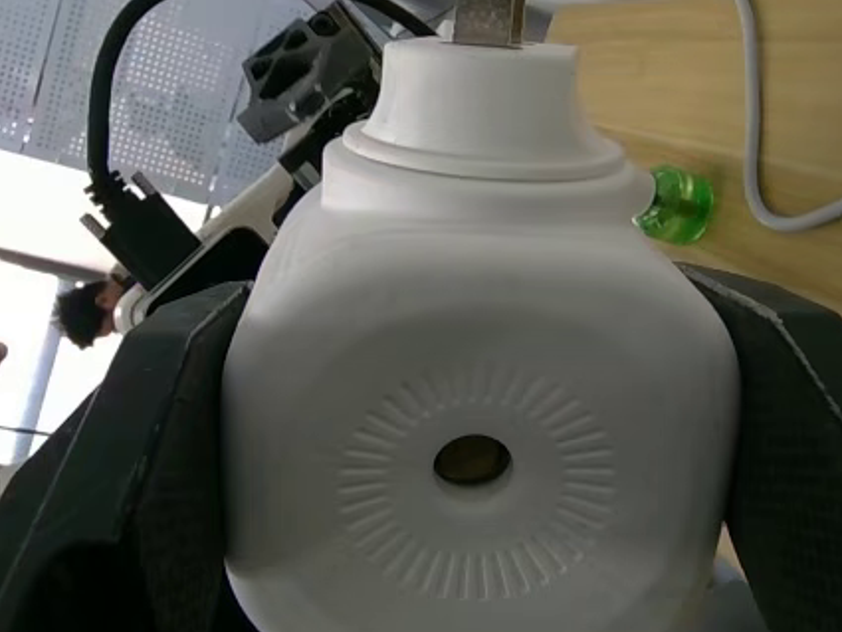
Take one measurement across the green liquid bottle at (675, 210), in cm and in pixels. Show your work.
Actual size ≈ 4.4 cm
Edge pixels: (665, 240), (689, 173)
Apparent size = sqrt((689 - 665)^2 + (240 - 173)^2) = 71 px
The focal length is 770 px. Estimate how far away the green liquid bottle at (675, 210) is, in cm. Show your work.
Distance = focal length * actual size / apparent size = 770 * 4.4 / 71 = 47.7 cm
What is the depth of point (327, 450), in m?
0.080
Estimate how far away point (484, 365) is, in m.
0.078
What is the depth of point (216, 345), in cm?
8.3
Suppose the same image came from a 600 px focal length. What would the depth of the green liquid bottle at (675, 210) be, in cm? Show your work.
Distance = focal length * actual size / apparent size = 600 * 4.4 / 71 = 37.2 cm
